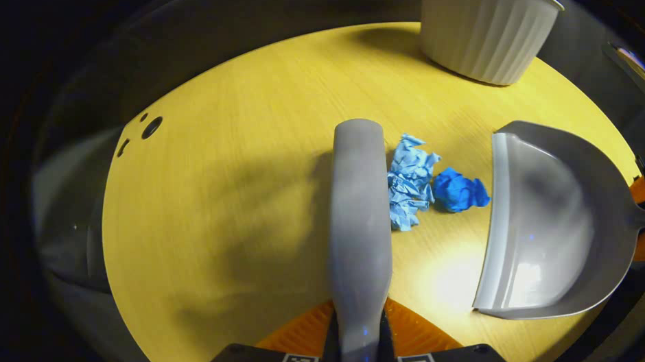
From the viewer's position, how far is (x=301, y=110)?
232 millimetres

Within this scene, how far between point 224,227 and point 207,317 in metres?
0.093

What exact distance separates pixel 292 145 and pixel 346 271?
0.145m

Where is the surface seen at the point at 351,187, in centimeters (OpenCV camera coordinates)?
(1.7, 0.4, 12.7)

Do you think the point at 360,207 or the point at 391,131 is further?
the point at 391,131

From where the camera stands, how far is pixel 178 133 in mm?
260

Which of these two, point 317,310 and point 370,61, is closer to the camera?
point 317,310

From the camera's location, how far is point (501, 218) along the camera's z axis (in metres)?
0.137

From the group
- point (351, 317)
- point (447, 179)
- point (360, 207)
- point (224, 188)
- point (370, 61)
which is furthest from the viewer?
point (370, 61)

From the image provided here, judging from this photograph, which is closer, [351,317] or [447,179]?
[351,317]

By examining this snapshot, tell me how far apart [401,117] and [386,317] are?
202 mm

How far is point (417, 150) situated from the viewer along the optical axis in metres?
0.168

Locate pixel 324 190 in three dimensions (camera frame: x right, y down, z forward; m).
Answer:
(0.002, 0.008, 0.178)

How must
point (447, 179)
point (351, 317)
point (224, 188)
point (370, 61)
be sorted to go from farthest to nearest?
1. point (370, 61)
2. point (224, 188)
3. point (447, 179)
4. point (351, 317)

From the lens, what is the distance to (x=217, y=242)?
170 mm

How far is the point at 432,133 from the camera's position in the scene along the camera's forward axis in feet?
0.630

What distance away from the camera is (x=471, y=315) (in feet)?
0.346

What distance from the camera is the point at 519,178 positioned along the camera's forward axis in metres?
0.149

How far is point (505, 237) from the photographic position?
0.128 m

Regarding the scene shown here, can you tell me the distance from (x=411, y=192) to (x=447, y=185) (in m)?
0.029

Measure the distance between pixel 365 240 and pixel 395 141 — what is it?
0.123 m

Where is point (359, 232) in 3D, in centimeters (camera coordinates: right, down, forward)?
(1.9, 3.1, 11.2)

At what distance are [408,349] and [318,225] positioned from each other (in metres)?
0.116
